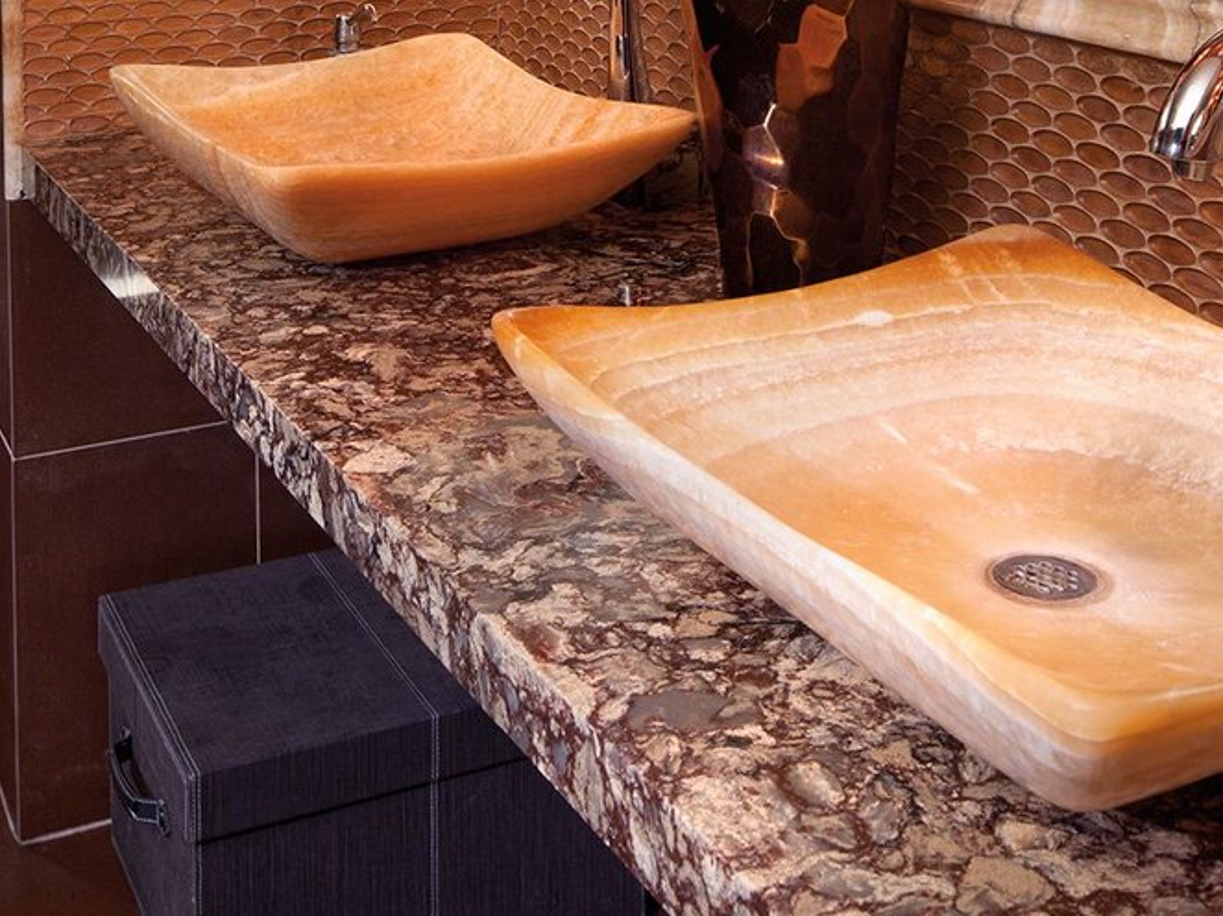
estimated depth of the honey-colored stone basin at (399, 143): 252 centimetres
the box lid at (283, 695) distance from lens: 246 centimetres
the copper hammered vase at (799, 30) distance to camera: 207 centimetres
approx. length of the honey-colored stone basin at (399, 143): 42 centimetres
